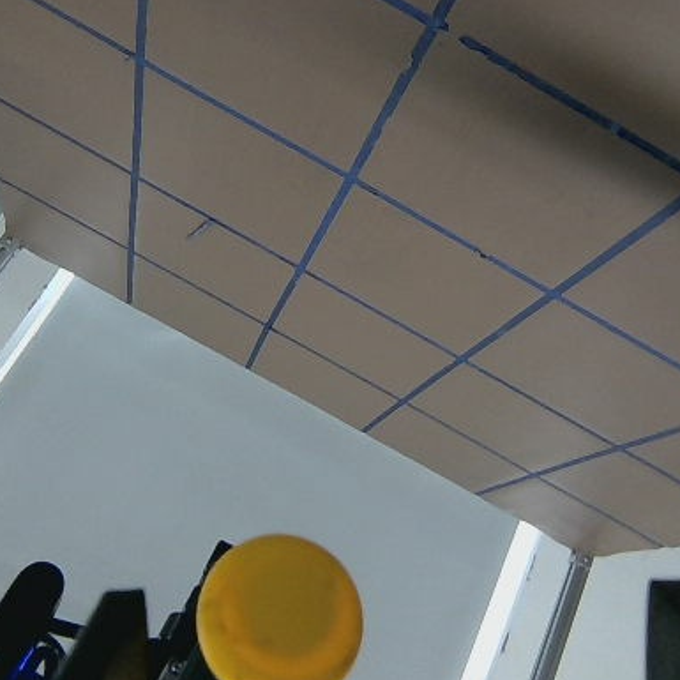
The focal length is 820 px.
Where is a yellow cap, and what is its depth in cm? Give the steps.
Pixel: (279, 620)
Edges: (196, 622), (361, 622)
Span in pixels = 361 - 196 = 165 px
Real span: about 4.1 cm
Distance from the camera = focal length * real span / span in pixels = 820 * 4.1 / 165 = 20.4 cm
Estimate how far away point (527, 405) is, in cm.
109.8
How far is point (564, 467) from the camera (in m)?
1.22
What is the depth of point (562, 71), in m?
0.60
